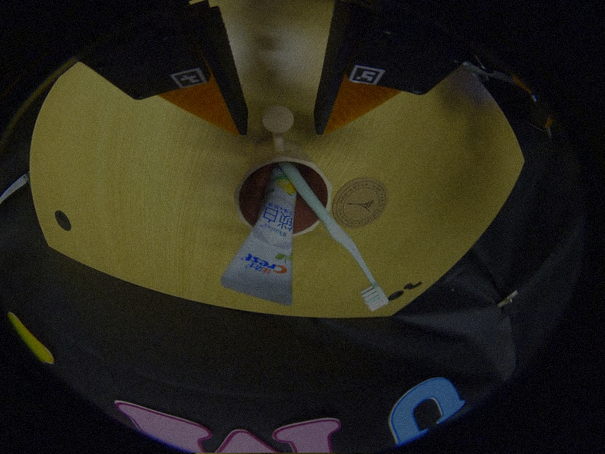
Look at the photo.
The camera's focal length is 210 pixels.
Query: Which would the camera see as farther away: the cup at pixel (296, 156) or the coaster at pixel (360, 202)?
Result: the coaster
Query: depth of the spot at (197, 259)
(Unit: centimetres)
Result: roughly 29.5 centimeters
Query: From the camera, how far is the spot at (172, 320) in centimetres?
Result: roughly 29.2 centimeters
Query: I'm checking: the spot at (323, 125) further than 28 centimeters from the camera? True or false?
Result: false
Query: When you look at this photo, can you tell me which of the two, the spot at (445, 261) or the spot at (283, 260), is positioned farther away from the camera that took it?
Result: the spot at (445, 261)
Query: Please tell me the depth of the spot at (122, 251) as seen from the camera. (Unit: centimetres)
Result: roughly 25.3 centimeters
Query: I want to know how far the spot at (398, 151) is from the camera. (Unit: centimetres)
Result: roughly 23.7 centimeters
